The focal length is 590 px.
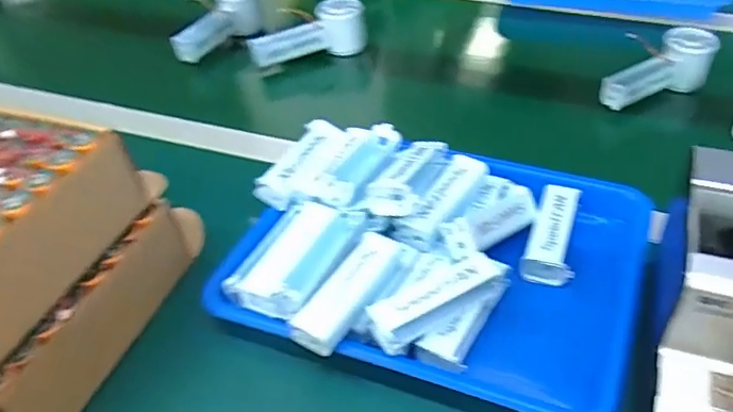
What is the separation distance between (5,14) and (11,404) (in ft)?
4.550

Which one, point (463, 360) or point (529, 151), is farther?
point (529, 151)

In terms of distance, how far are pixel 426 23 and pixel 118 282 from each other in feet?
3.053

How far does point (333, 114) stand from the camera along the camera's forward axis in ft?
4.497

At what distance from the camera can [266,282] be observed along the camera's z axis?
0.474m

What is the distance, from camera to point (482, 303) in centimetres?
45.4

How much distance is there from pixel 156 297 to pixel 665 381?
0.402m

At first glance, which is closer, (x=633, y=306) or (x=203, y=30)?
(x=633, y=306)

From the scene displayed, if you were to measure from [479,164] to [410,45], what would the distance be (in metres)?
0.766

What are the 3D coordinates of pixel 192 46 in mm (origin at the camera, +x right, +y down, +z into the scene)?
(-221, -206, 814)

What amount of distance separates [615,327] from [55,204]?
1.319 ft

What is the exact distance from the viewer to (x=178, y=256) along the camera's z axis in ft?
1.780

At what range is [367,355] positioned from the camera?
444mm

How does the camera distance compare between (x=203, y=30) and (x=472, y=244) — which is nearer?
(x=472, y=244)

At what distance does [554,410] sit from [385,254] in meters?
0.175

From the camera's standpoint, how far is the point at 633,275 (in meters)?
0.463

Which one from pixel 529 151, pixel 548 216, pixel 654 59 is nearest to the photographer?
pixel 548 216

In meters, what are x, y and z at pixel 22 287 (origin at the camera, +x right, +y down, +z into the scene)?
(-0.217, 0.053, 0.411)

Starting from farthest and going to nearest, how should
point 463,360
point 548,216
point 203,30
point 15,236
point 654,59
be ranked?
point 203,30 > point 654,59 > point 548,216 > point 463,360 > point 15,236

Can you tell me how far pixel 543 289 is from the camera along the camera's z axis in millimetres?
482

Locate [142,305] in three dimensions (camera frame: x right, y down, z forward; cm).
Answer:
(-17.8, 8.1, 50.4)

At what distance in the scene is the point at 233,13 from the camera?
2.782ft

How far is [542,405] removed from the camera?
40.2 cm
